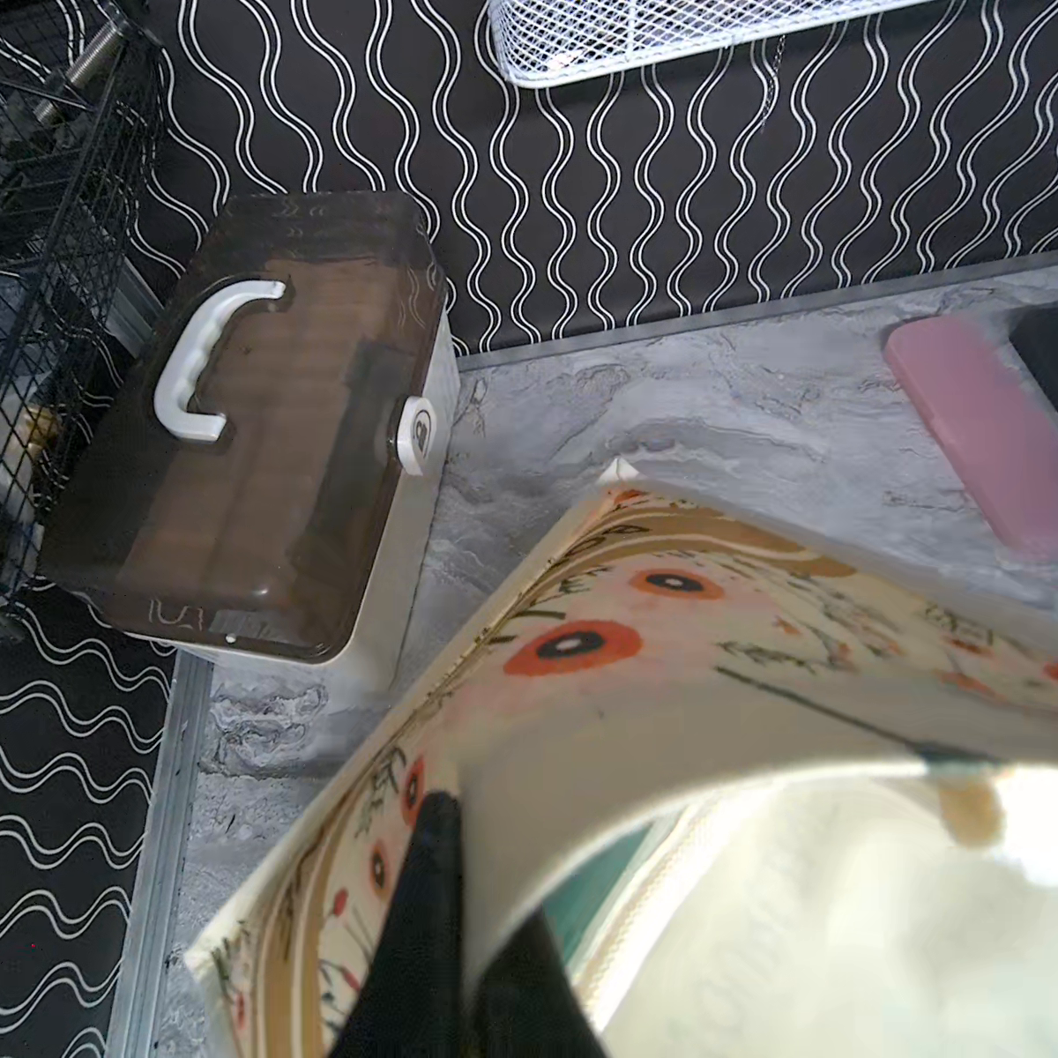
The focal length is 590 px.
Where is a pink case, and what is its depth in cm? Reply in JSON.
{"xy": [1036, 490], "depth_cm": 47.4}
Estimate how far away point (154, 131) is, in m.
0.45
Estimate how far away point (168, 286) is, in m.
0.58
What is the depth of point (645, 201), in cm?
53.2
